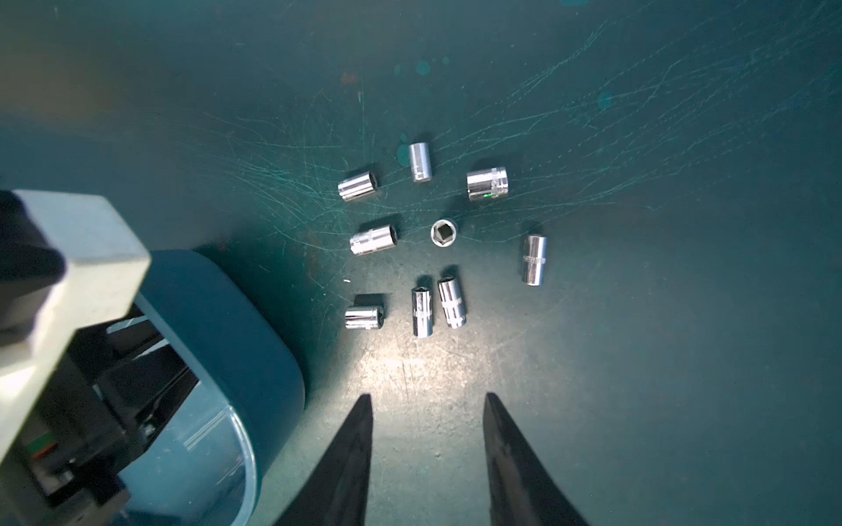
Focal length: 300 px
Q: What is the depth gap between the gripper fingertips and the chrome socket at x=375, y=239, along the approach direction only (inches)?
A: about 3.8 in
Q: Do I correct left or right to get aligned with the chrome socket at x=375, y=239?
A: left
